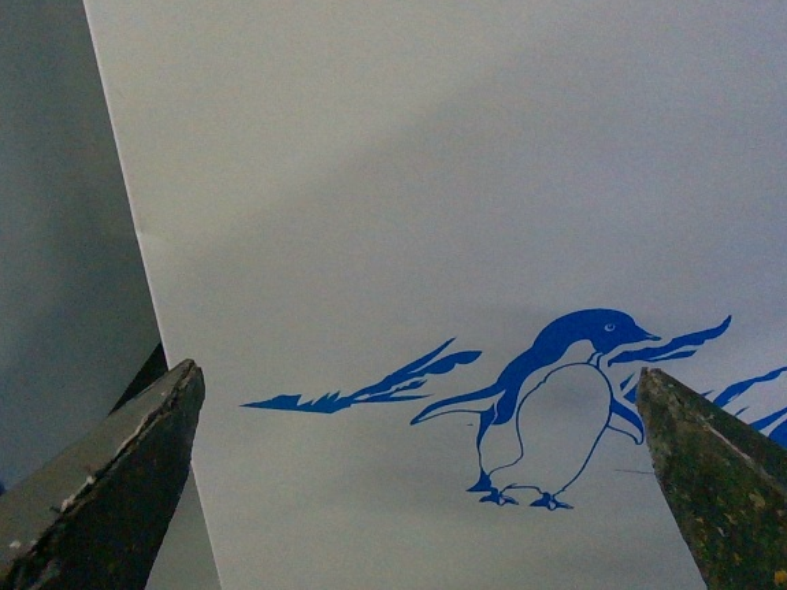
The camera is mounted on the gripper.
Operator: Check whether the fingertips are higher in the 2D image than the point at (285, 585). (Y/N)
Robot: Y
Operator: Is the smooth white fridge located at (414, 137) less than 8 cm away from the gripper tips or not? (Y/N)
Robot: N
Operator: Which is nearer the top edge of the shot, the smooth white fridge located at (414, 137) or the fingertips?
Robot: the smooth white fridge located at (414, 137)
